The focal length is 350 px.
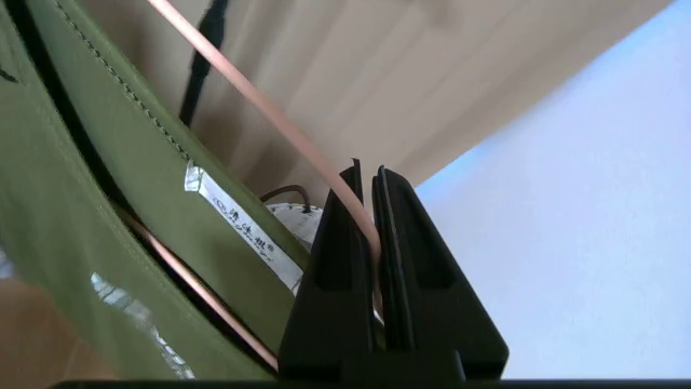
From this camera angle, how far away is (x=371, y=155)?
1146mm

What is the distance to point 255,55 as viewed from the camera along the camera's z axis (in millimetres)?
745

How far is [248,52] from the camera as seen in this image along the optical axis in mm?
734
